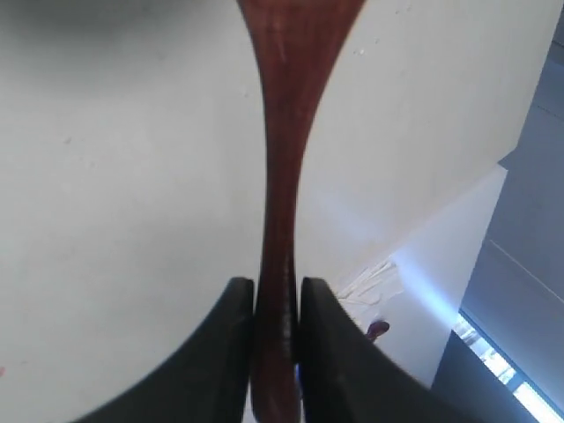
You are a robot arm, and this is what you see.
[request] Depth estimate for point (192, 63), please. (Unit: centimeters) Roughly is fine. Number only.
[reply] 25
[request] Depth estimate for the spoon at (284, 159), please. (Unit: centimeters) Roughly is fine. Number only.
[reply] 10
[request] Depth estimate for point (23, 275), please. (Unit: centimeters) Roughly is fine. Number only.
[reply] 28
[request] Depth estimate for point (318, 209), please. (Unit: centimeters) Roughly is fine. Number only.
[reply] 43
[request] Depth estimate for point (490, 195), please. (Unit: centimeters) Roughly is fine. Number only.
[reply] 69
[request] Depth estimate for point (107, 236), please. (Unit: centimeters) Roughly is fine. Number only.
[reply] 30
